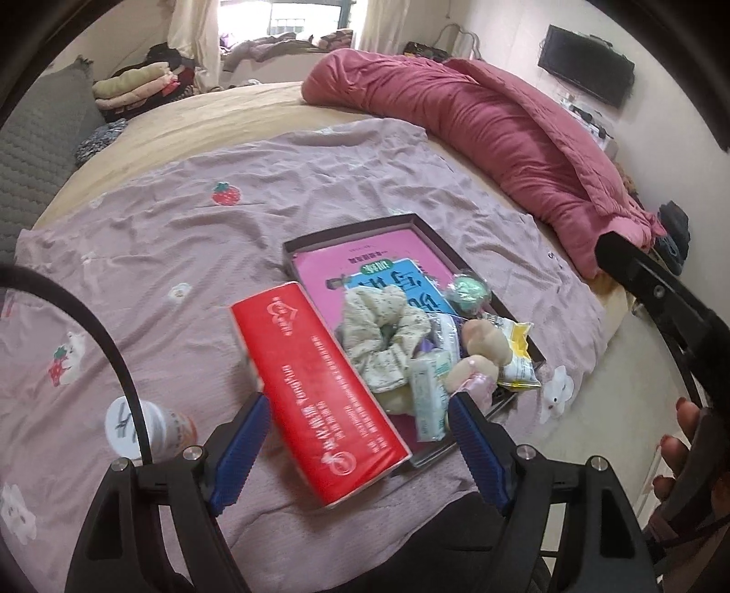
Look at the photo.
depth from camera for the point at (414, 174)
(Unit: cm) 56.4 centimeters.
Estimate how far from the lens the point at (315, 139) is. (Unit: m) 0.590 meters.
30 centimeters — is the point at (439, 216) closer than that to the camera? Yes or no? No.
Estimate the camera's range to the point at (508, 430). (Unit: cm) 27.6 centimeters.
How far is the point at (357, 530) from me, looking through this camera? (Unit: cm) 20.8 centimeters.
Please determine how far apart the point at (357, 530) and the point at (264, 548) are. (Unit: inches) 3.6 inches.
